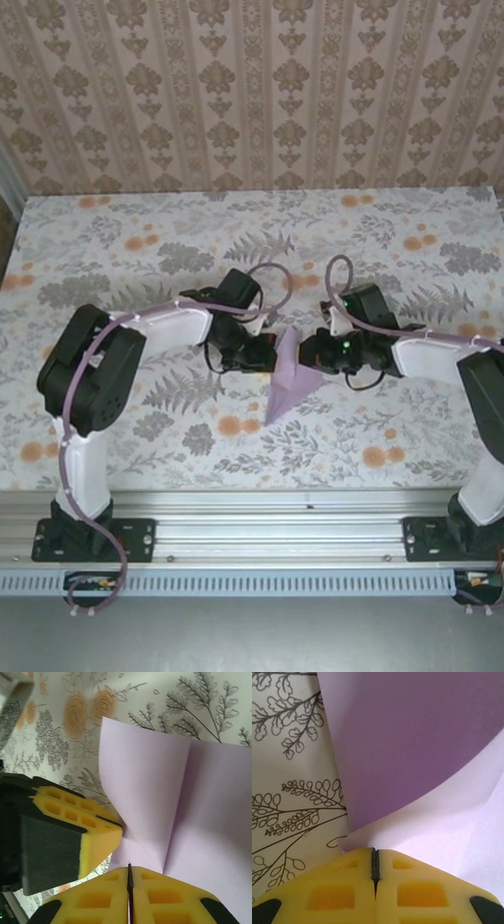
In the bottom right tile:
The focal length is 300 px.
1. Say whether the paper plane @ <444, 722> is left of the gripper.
nope
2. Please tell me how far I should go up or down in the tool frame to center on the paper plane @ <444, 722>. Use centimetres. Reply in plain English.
4.2 cm up in the wrist view.
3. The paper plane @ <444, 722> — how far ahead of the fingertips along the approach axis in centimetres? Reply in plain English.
Approximately 1.2 cm.
